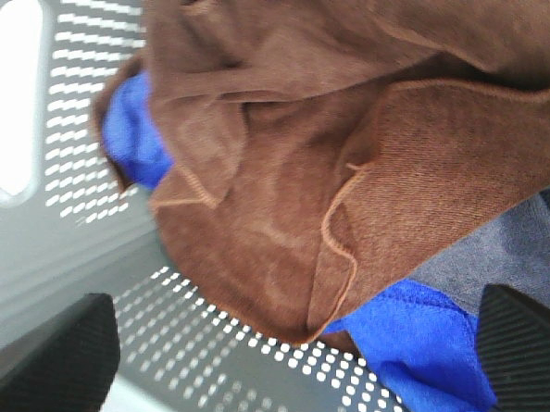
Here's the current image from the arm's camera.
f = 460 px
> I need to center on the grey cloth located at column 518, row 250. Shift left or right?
Right
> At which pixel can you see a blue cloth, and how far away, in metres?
column 417, row 343, 0.28 meters
